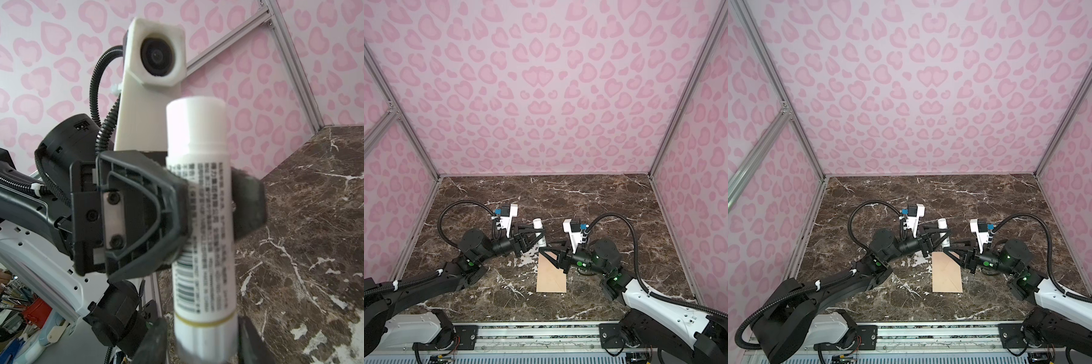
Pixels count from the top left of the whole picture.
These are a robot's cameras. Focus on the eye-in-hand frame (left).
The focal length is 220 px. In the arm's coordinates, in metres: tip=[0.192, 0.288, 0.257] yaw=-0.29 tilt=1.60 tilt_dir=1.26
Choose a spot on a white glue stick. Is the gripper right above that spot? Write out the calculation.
White glue stick: at (200, 208)
Going straight down, the gripper lands at: (197, 311)
Error right in the picture ≈ 0.025 m
Error up in the picture ≈ 0.002 m
Picture right, in the arm's axes = (cos(yaw), sin(yaw)) = (cos(-0.29), sin(-0.29)) = (0.958, -0.286)
Picture up, in the arm's axes = (-sin(yaw), cos(yaw)) = (0.286, 0.958)
Move = error right · picture right + error up · picture up = 0.025 · (0.958, -0.286) + 0.002 · (0.286, 0.958) = (0.025, -0.005) m
Target = tip + move = (0.192, 0.288) + (0.025, -0.005) = (0.217, 0.283) m
Length of the move = √(0.025² + (-0.005)²) = 0.025 m
Lined up (within 0.02 m)? 0.025 ≥ 0.02, so no
